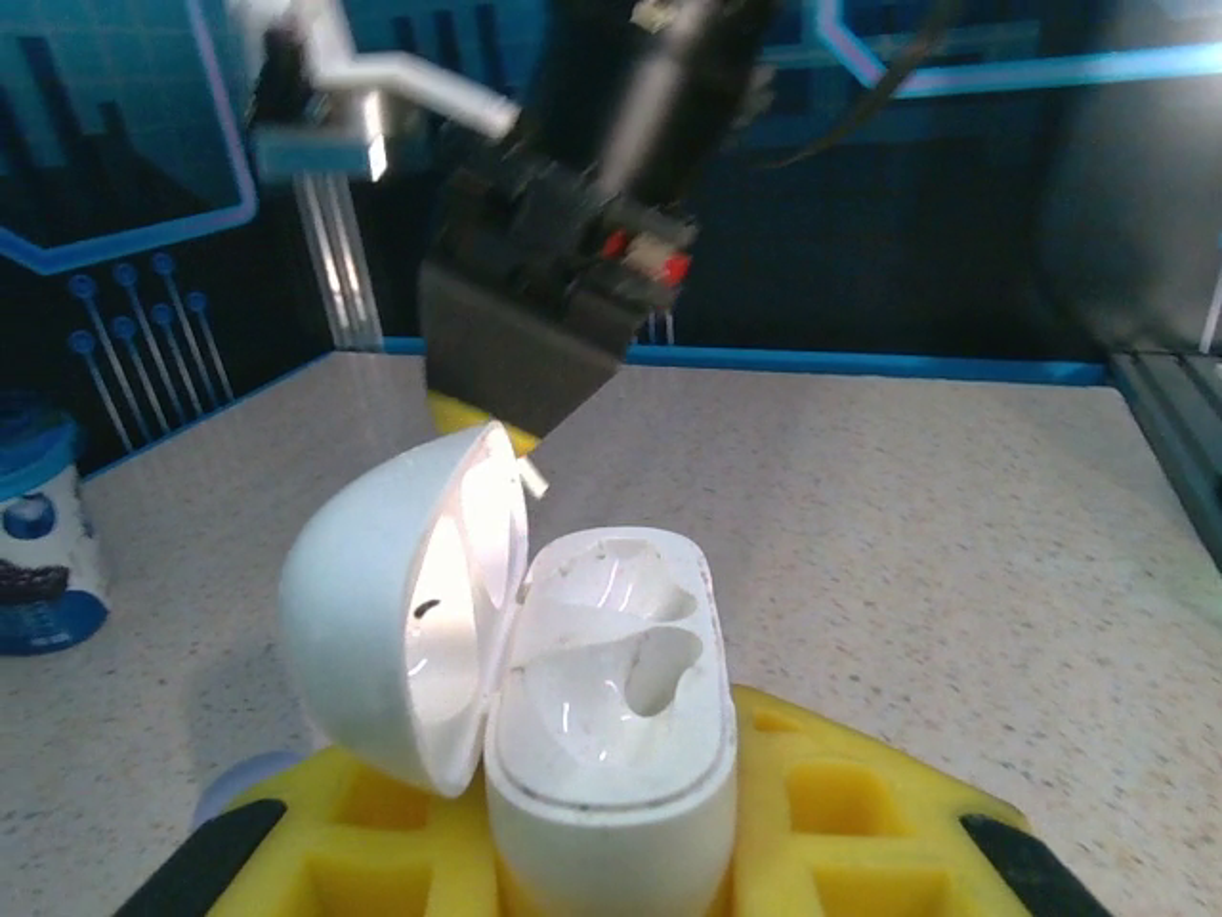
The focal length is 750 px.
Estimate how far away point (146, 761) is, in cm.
29.9
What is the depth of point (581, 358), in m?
0.201
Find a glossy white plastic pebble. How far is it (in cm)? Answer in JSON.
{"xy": [615, 765], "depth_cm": 5.3}
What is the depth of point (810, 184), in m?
0.612
